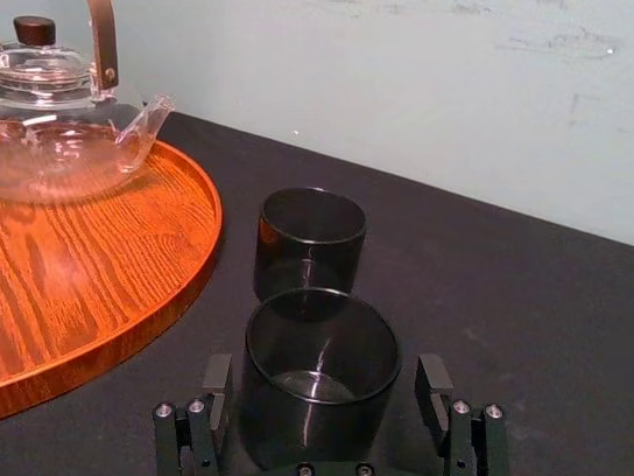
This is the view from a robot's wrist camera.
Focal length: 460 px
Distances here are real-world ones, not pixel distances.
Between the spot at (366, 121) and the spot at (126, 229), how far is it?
26.6 cm
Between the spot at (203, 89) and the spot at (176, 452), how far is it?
47.0 cm
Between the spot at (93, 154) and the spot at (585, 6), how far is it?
40.3 cm
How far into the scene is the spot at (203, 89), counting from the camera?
Around 53.5 cm.
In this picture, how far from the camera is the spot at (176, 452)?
14.2 cm.
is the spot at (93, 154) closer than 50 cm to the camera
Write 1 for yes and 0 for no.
1
